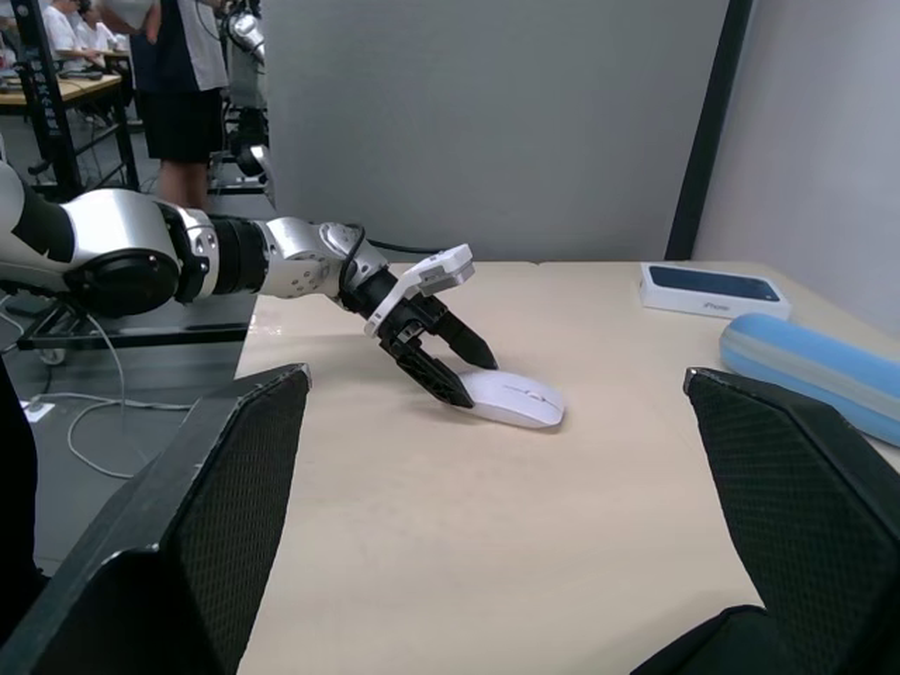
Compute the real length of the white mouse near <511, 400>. 0.088 m.
